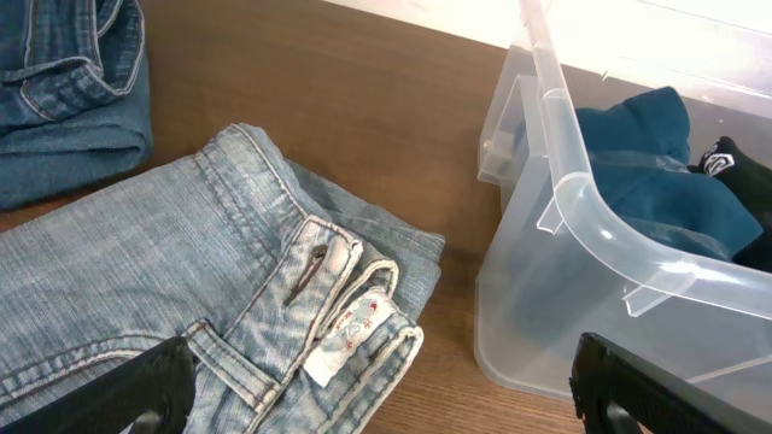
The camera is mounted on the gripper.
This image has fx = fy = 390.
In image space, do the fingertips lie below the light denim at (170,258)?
yes
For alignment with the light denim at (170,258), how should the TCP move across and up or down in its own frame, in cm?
10.5 cm left and 2.9 cm down
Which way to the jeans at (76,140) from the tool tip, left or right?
left
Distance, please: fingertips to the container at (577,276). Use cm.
9.1 cm
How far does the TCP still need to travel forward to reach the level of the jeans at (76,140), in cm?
16.0 cm
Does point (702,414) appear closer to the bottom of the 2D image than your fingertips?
yes
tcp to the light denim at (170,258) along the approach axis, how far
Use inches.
3.6 in
